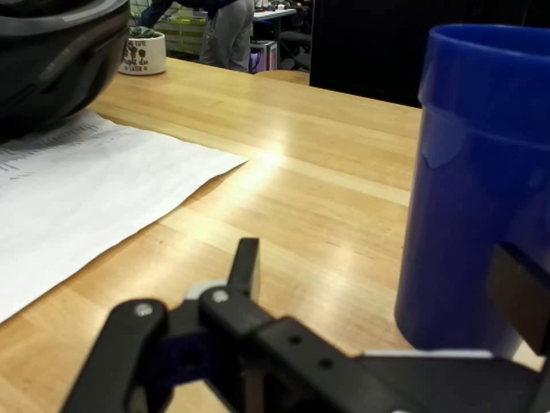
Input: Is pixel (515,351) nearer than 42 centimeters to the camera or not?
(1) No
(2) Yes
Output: 2
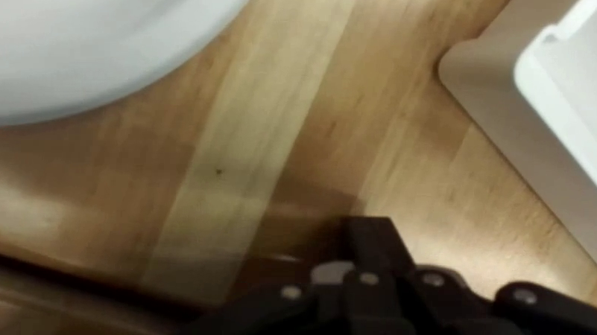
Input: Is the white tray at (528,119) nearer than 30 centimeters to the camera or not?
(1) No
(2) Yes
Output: 2
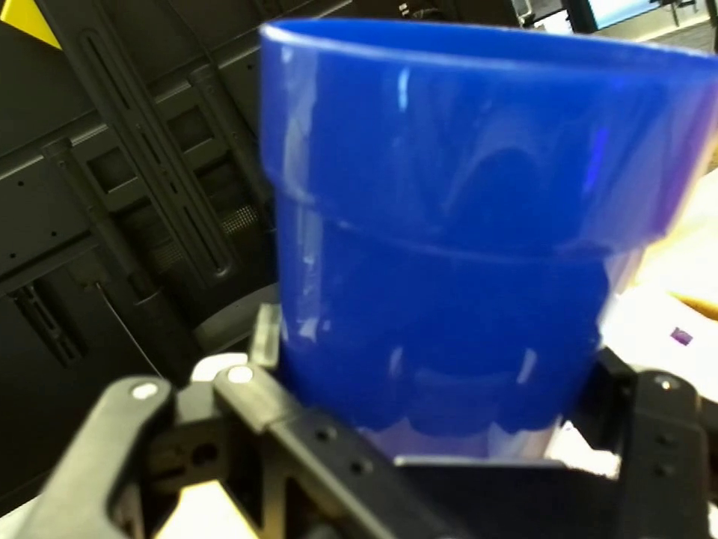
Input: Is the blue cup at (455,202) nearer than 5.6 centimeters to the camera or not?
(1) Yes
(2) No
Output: 2
